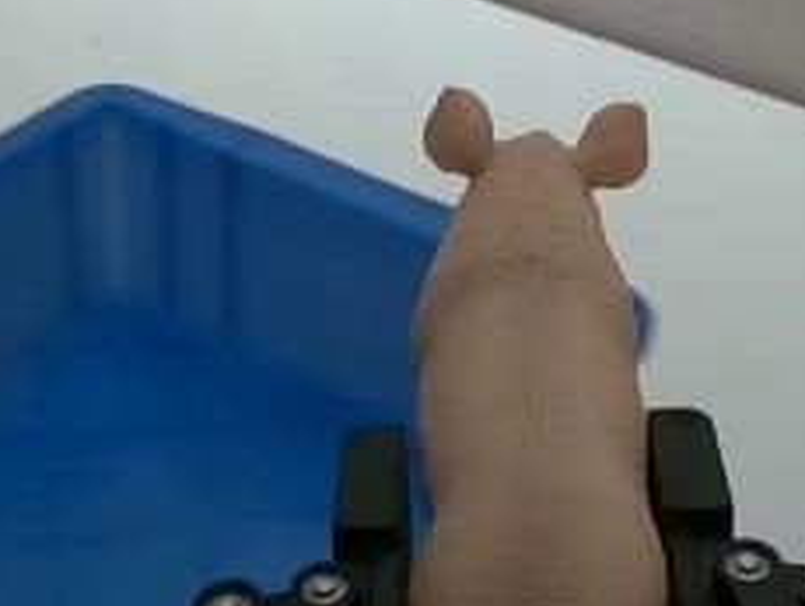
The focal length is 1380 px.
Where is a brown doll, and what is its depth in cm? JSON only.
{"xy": [537, 593], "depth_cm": 14.4}
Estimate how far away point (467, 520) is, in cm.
15.1
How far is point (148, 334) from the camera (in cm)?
41.1
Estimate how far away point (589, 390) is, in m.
0.16
